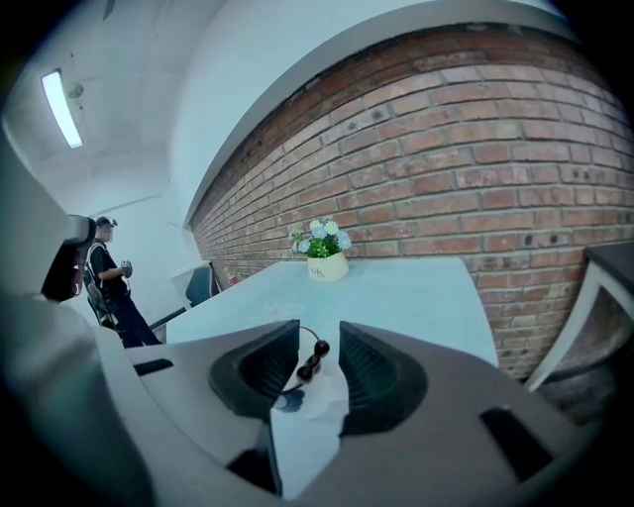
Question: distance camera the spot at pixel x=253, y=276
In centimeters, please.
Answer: Around 67.2 cm

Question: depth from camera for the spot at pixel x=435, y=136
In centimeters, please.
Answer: Around 26.7 cm

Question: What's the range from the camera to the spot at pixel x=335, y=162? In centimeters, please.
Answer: Around 45.7 cm

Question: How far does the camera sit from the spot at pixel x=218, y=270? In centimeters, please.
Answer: Around 177.9 cm

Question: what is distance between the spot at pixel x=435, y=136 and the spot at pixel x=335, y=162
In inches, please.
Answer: Around 12.2 in

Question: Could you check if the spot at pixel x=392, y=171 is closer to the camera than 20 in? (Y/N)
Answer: Y

